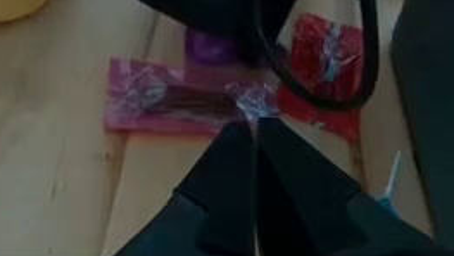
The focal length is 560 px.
As a diptych made by cutting this image in two, which panel omits the red packet at <325, 57>, right or left?
Answer: left
From the viewpoint of someone standing in front of the camera but facing toward the lens, on which side, left or right, does the red packet at <325, 57> sit relative to the pale pink packet at <168, 99>?
Answer: left
